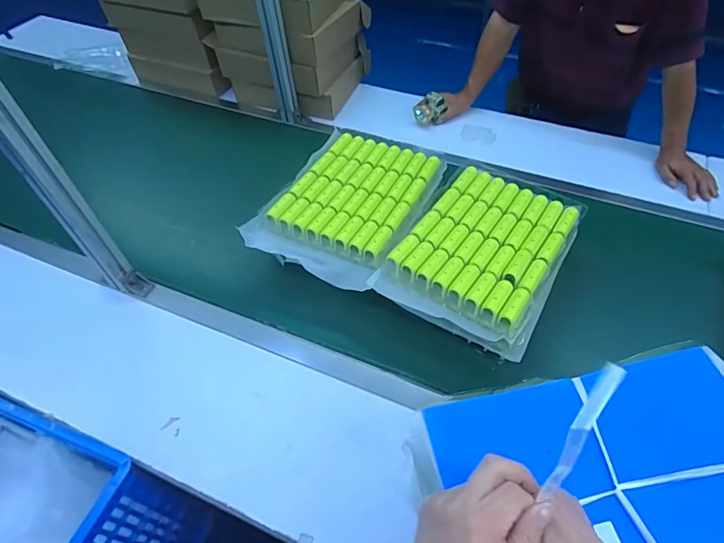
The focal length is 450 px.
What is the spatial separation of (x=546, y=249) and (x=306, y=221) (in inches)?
18.18

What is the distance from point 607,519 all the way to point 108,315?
2.974 feet

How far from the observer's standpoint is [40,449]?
0.763 meters

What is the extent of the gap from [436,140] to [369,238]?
57.8 cm

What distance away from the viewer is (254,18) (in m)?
1.191

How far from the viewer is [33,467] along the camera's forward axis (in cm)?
76.1

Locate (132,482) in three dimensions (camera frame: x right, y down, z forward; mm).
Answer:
(-370, 343, 747)

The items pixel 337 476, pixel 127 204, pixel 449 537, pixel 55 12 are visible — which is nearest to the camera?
pixel 449 537

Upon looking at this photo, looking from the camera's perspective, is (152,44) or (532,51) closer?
(532,51)

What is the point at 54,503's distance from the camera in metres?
0.758

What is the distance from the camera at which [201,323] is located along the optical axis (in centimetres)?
87.6

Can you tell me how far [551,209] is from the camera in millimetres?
872

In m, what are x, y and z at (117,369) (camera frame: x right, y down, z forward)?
(-0.443, 0.178, 0.841)

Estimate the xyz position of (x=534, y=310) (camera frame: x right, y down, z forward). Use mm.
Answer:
(307, 69, 770)

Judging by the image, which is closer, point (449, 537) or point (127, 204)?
point (449, 537)

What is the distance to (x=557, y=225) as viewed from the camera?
843mm

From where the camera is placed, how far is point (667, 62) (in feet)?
3.397

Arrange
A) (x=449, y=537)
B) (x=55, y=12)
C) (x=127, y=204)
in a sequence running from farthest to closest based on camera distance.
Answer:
(x=55, y=12) > (x=127, y=204) > (x=449, y=537)

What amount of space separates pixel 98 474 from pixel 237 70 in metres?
1.094

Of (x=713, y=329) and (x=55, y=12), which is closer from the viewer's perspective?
(x=713, y=329)

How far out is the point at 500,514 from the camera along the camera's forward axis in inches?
12.36

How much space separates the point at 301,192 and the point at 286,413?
1.469 feet

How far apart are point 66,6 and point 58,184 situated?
1725 mm
